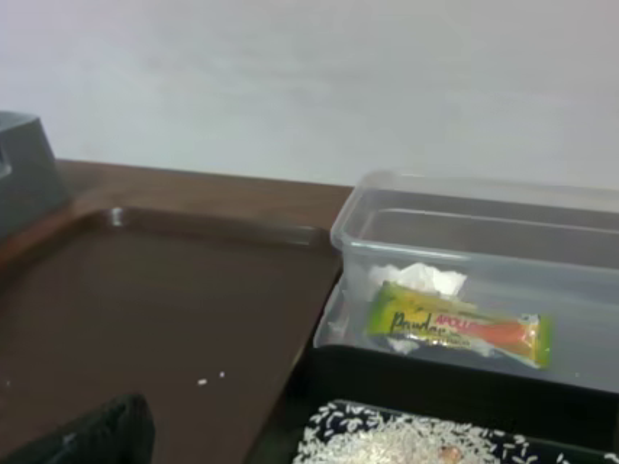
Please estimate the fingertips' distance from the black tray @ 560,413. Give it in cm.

22.0 cm

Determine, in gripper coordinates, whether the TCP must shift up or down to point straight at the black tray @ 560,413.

down

